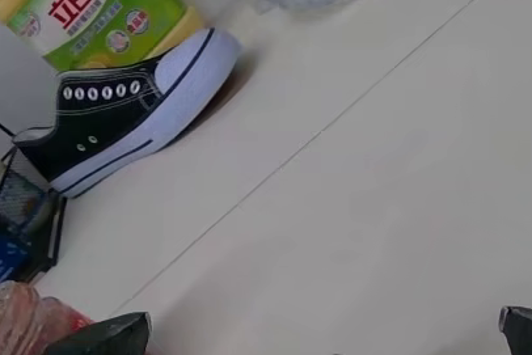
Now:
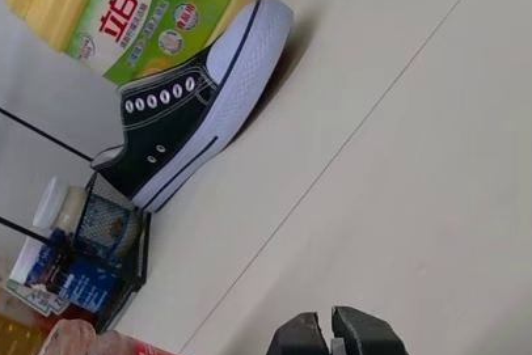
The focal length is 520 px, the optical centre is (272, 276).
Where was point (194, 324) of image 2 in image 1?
[111, 307]
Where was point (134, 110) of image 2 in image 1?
[72, 98]
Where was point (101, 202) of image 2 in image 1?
[17, 178]
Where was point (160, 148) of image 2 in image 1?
[92, 139]
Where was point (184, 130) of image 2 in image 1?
[120, 127]
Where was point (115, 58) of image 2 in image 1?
[60, 43]
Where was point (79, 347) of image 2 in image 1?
[27, 306]
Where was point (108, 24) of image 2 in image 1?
[58, 10]
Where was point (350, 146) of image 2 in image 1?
[279, 174]
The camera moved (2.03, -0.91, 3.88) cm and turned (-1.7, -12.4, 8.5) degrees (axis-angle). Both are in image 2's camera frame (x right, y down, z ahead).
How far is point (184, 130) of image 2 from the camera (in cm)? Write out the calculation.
Same point in image 1: (120, 127)
Lens distortion: small
Corrected for the turn = (120, 127) rotated by (1.7, 12.4, -8.5) degrees = (215, 132)
Parallax in x = 215 - 184 = 31 px
Pixels from centre = 215 - 272 = -57 px
Depth = (focal length * move right - pixels from centre * move ahead) / parallax = (520 * 2.03 - (-57) * 3.88) / 31 = (1055.6 - (-221.16)) / 31 = 1276.76 / 31 = 41.2 cm
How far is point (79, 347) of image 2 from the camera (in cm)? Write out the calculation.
Same point in image 1: (27, 306)
Lens distortion: small
Corrected for the turn = (27, 306) rotated by (1.7, 12.4, -8.5) degrees = (159, 314)
Parallax in x = 159 - 79 = 80 px
Pixels from centre = 159 - 272 = -113 px
Depth = (focal length * move right - pixels from centre * move ahead) / parallax = (520 * 2.03 - (-113) * 3.88) / 80 = (1055.6 - (-438.44)) / 80 = 1494.04 / 80 = 18.7 cm
